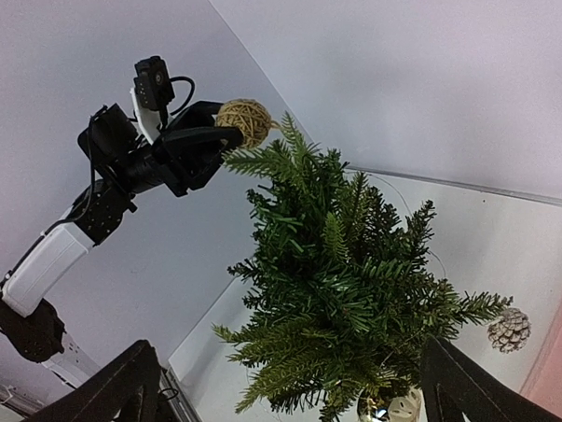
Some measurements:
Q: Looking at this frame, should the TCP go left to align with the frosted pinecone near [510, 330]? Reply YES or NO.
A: NO
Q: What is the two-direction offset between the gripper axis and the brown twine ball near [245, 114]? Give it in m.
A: Left 0.041 m / up 0.028 m
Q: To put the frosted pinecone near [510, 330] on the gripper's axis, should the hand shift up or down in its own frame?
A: Down
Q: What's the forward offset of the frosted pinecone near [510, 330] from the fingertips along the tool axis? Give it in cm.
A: 8.3 cm
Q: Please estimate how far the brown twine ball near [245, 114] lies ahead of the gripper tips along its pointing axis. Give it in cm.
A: 24.4 cm
